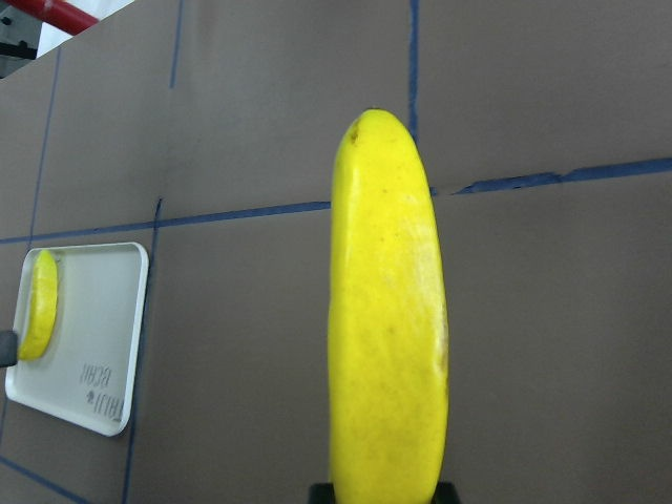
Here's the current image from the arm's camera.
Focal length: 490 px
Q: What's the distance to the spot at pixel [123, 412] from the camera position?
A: approx. 25.6 inches
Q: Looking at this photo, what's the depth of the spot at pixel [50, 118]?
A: approx. 37.6 inches
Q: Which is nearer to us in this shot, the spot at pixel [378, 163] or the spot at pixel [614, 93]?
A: the spot at pixel [378, 163]
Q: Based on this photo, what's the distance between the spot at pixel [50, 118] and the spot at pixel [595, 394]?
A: approx. 40.6 inches
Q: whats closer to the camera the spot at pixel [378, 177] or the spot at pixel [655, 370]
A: the spot at pixel [378, 177]
